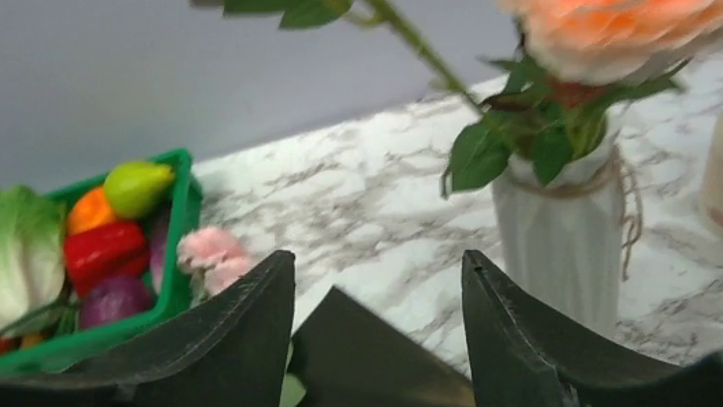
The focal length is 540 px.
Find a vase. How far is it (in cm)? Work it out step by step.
Location: (561, 226)
Edges: (502, 241), (622, 226)
Size in the image = sqrt((622 - 502)**2 + (241 - 226)**2) = 121 px
Actual size ~ 7.2 cm
Depth = focal length * actual size / size in the image = 540 * 7.2 / 121 = 32.1 cm
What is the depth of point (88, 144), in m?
0.711
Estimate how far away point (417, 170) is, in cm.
62.7
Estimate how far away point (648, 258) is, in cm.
48.0
